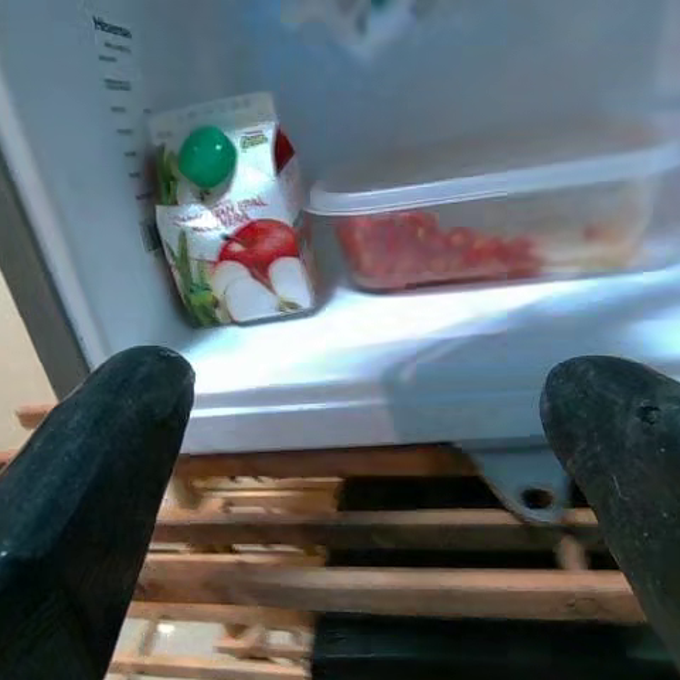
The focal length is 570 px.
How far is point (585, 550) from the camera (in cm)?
19.4
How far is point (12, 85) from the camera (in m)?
0.205
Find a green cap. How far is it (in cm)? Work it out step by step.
Location: (207, 156)
Opposite edges: (187, 177), (226, 138)
Span in pixels = √((226 - 187)² + (177 - 138)²) = 55 px
Physical span ≈ 2.6 cm
Depth = focal length · physical span / span in pixels = 570 · 2.6 / 55 = 26.9 cm
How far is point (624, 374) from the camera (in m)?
0.083
